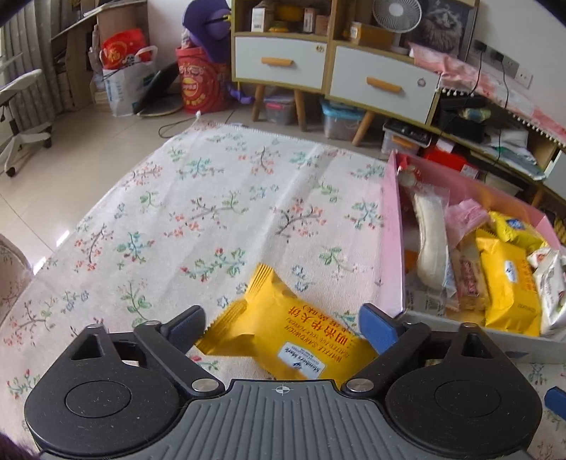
Euclidean the yellow waffle-sandwich packet located at (283, 329)–the flowered cloth located at (212, 212):
6 in
the flowered cloth located at (212, 212) depth (from camera):
10 in
nearer of pixel (445, 100) and the yellow waffle-sandwich packet located at (283, 329):
the yellow waffle-sandwich packet located at (283, 329)
pixel (166, 246) / pixel (330, 119) distance:
37 in
proximity winner pixel (168, 83) vs pixel (483, 161):
pixel (483, 161)
camera-to-pixel (330, 119) distance:
37 in
distance from pixel (445, 119) to pixel (445, 100):
3 in
sensor-to-pixel (122, 312) distance:
7 in
